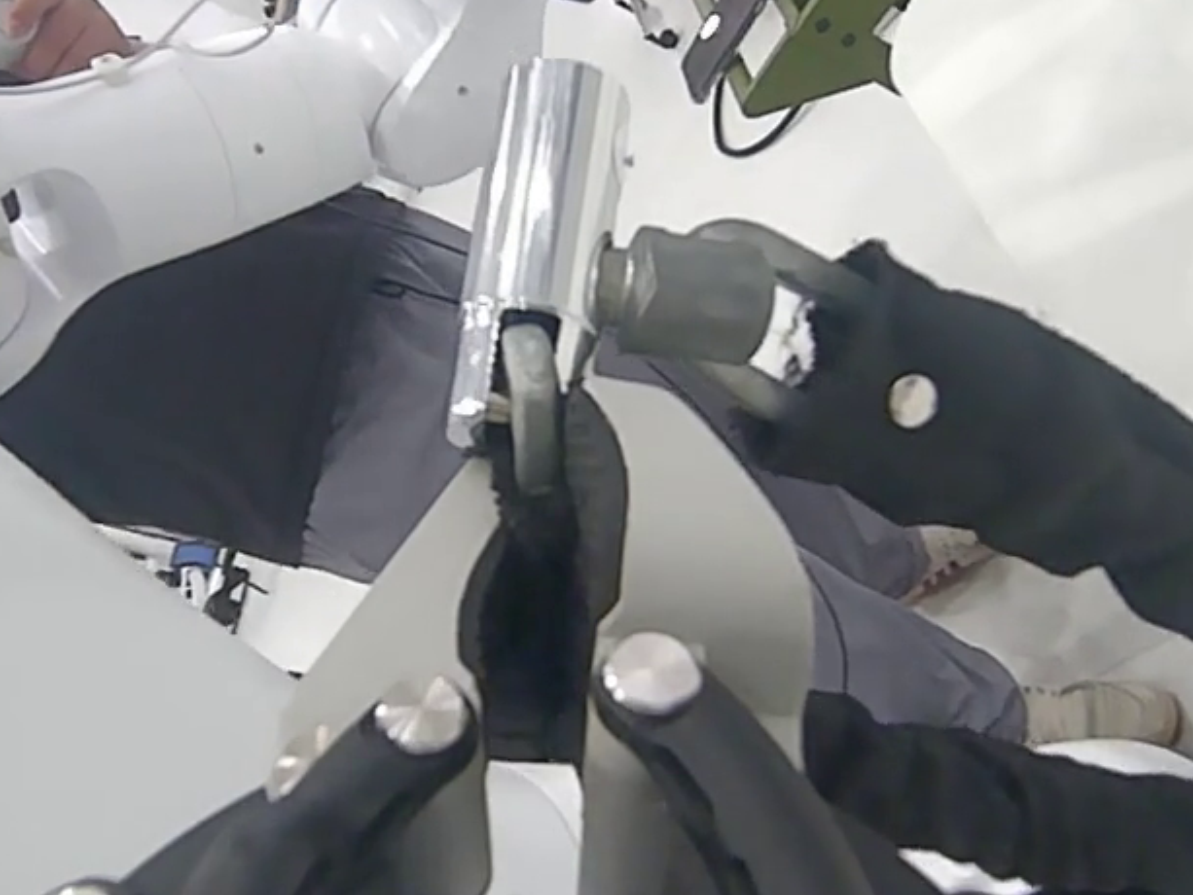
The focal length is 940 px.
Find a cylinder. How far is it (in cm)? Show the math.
Location: (551, 185)
Opposite edges: (472, 245), (596, 269)
Span in pixels = √((596 − 472)² + (269 − 245)²) = 126 px
True span ≈ 1.7 cm
Distance = focal length × true span ÷ span in pixels = 940 × 1.7 ÷ 126 = 12.7 cm
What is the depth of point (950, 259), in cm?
154.7
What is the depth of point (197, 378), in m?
0.778
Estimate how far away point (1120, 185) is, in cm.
40.3
